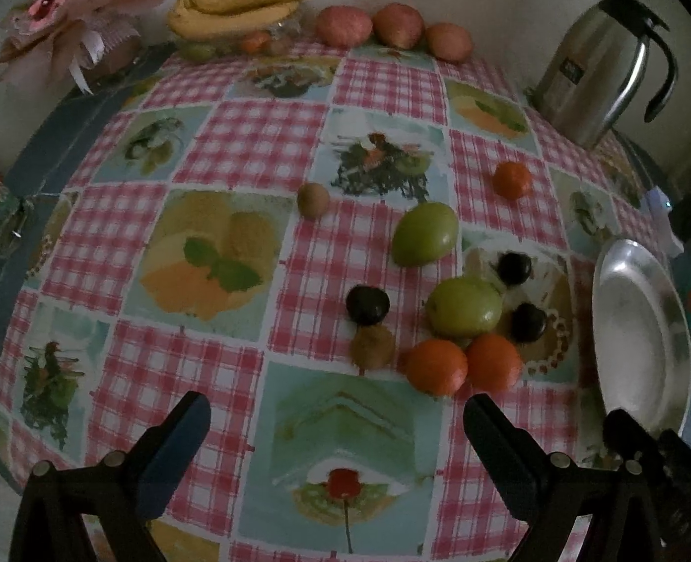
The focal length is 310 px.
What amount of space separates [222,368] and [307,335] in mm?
59

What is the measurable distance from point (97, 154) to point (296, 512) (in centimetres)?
40.4

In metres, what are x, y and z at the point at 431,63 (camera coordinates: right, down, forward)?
(0.123, -0.310, 0.340)

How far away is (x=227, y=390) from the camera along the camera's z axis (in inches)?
6.67

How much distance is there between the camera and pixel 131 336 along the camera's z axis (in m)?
0.177

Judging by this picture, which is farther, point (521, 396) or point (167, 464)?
point (521, 396)

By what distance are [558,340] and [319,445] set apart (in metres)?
0.199

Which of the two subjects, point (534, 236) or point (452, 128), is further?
point (452, 128)

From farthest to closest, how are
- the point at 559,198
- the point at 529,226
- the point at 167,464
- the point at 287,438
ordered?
the point at 559,198
the point at 529,226
the point at 287,438
the point at 167,464

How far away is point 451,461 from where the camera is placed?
0.526 feet

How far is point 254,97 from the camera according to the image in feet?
0.918

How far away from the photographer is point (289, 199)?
230mm

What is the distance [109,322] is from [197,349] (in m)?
0.084

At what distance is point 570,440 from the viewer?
0.166 metres

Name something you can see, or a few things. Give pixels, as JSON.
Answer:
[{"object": "steel thermos jug", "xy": [597, 69]}]

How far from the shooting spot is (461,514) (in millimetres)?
142

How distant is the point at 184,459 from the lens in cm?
7.4

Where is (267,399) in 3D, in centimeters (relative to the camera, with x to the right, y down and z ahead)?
(-4.7, 7.1, 17.0)
